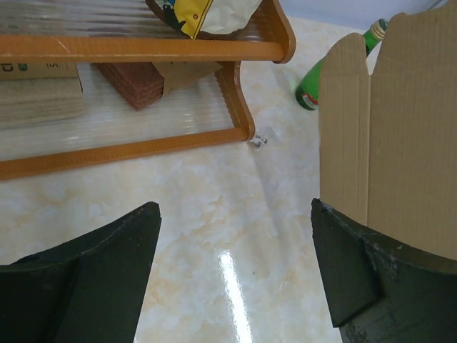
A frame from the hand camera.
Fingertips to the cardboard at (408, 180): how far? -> 19.2 centimetres
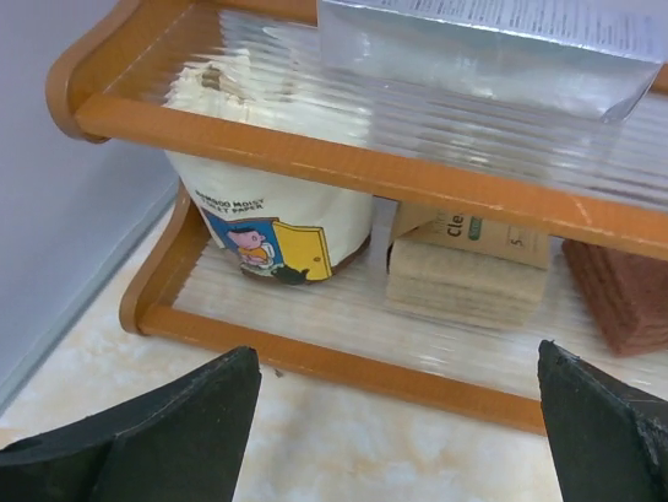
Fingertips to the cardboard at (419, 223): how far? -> 16.5 centimetres
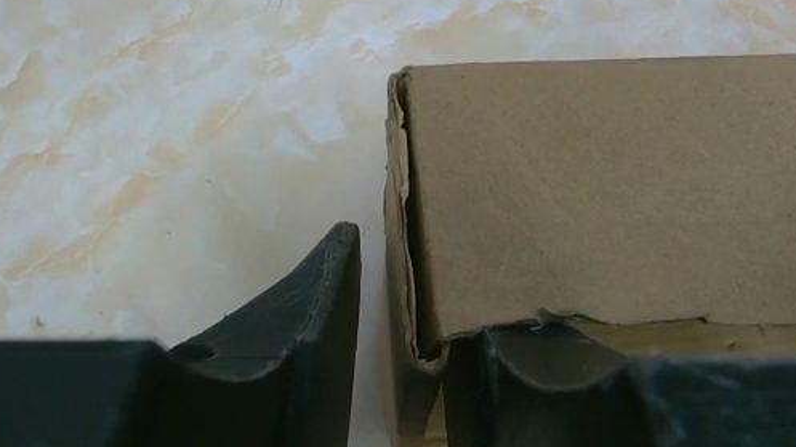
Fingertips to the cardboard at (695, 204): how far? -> 7.1 centimetres
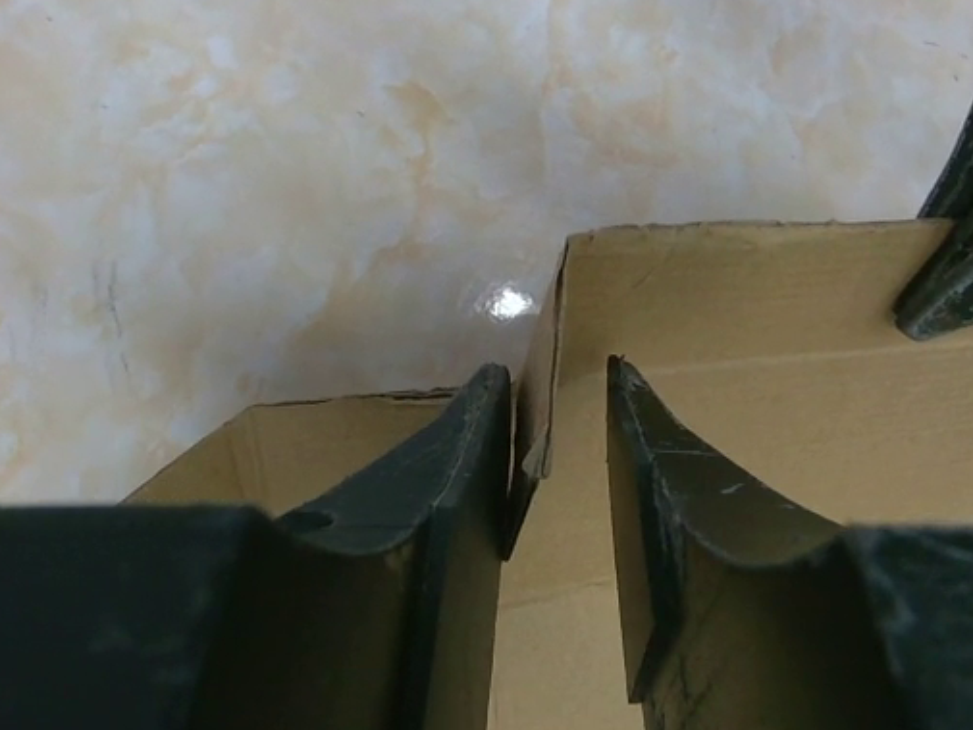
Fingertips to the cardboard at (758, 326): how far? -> 4.3 centimetres
